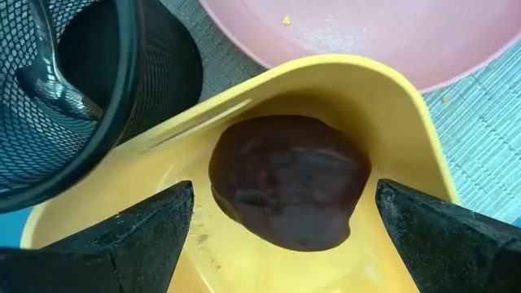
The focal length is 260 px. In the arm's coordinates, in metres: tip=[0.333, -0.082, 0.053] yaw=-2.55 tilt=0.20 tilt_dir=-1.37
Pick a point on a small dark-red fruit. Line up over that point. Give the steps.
Small dark-red fruit: at (290, 181)
Spot straight below the gripper: (286, 193)
Offset right in the picture ≈ 0.002 m
Offset up in the picture ≈ 0.005 m
Picture right, in the arm's axes = (cos(yaw), sin(yaw)) = (cos(-2.55), sin(-2.55)) = (-0.830, -0.558)
Picture up, in the arm's axes = (-sin(yaw), cos(yaw)) = (0.558, -0.830)
Move = offset right * picture right + offset up * picture up = 0.002 * (-0.830, -0.558) + 0.005 * (0.558, -0.830) = (0.001, -0.005) m
Goal = tip + move = (0.333, -0.082) + (0.001, -0.005) = (0.334, -0.087) m
Length of the move = sqrt(0.001^2 + (-0.005)^2) = 0.005 m
Already lined up (within 0.02 m)? 0.005 < 0.02, so yes
